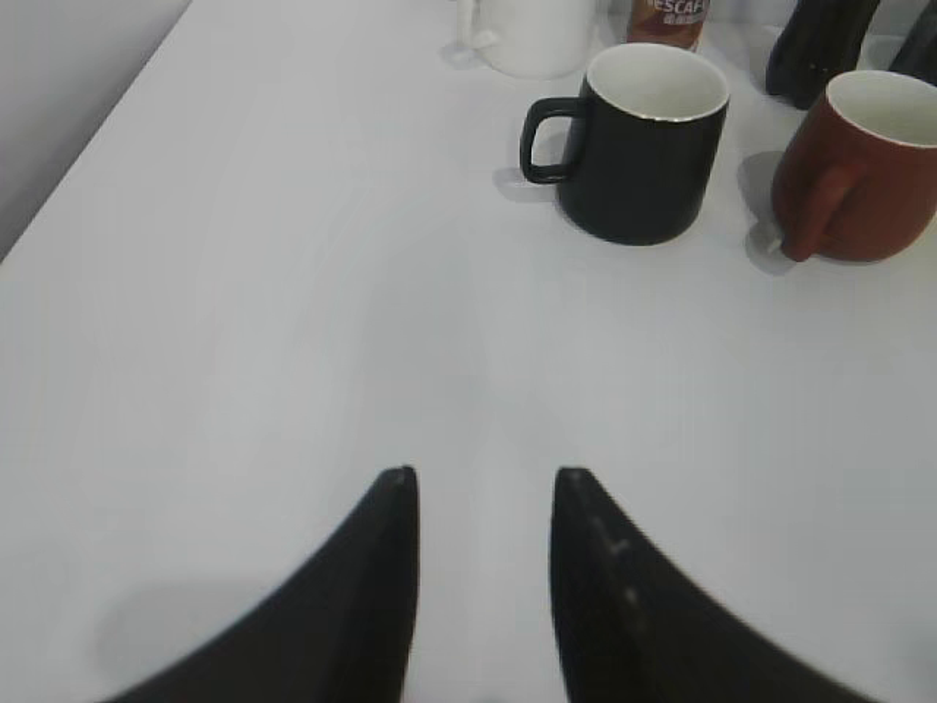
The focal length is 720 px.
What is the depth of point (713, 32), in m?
0.634
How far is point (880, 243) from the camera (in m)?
0.416
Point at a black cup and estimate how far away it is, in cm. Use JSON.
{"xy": [644, 139], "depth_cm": 37.2}
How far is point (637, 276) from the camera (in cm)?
41.6
